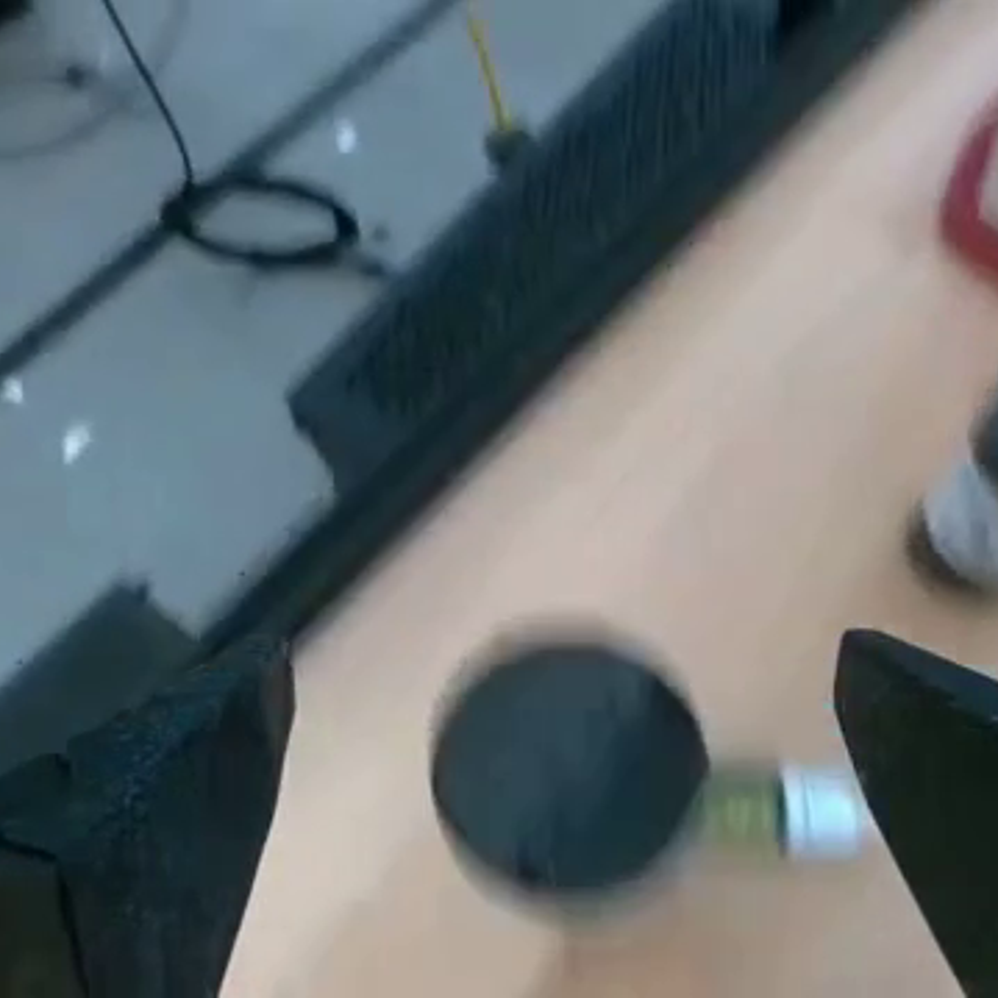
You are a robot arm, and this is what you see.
Q1. If the two objects switched spots, which would shift left in the camera's view, the tiny bottle at pixel (802, 813) or the dark-lidded jar at pixel (565, 771)?
A1. the tiny bottle

Q2. Using a depth slice that isolates whichever of the tiny bottle at pixel (802, 813) and the dark-lidded jar at pixel (565, 771) is nearer, would the slice exclude the dark-lidded jar at pixel (565, 771)?
A2. no

Q3. A vertical line starts at the photo's centre and slides sideways. To reach a side edge without ever crossing the tiny bottle at pixel (802, 813), which way should it slide, right or left?
A3. left

Q4. If the camera's far clipping plane were pulled steadily inward, which of the dark-lidded jar at pixel (565, 771) or the tiny bottle at pixel (802, 813) would get clipped first?
A4. the tiny bottle

